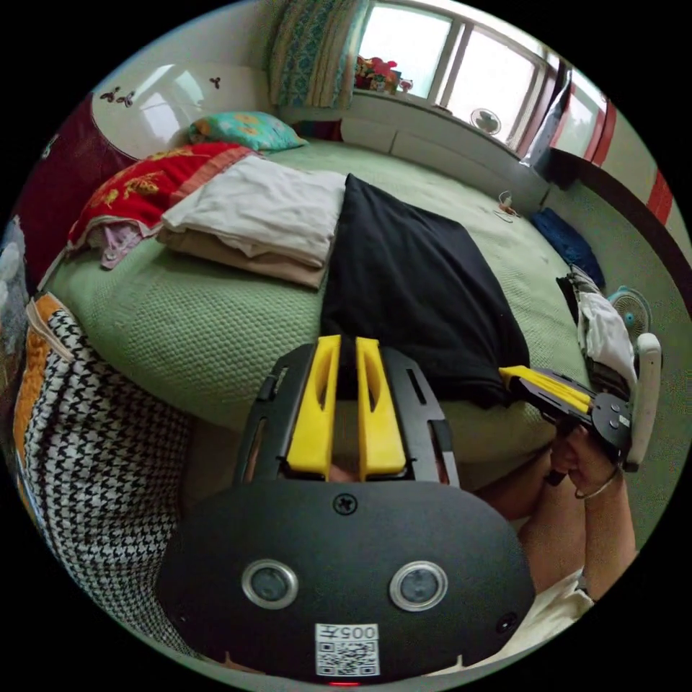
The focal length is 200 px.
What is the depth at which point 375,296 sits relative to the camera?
0.865 feet

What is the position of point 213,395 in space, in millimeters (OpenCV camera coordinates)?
(-170, 54, 212)

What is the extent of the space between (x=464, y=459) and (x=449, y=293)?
27.3 centimetres

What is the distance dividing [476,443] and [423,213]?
1.629 ft

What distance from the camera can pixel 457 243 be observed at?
1.262 feet

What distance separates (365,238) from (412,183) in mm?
662

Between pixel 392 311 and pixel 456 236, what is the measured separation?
328 mm

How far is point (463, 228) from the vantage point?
418 mm

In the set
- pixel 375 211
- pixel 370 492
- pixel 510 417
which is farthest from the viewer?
pixel 375 211

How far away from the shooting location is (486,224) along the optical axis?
1.903ft

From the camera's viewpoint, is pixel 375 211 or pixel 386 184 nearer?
pixel 375 211

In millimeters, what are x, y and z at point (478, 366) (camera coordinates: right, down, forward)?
(180, 21, 253)

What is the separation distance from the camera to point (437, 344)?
257mm

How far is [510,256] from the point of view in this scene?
18.95 inches

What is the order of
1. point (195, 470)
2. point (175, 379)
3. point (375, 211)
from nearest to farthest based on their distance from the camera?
point (175, 379)
point (375, 211)
point (195, 470)

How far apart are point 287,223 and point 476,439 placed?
0.433m

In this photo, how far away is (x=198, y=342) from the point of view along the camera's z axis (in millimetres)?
211

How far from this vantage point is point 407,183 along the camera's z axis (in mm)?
623

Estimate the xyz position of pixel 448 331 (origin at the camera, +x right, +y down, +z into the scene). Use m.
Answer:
(0.138, -0.029, 0.266)

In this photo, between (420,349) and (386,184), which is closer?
(420,349)

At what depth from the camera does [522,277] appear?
0.430m

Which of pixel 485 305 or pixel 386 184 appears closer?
pixel 485 305

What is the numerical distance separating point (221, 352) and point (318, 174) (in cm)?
46.9
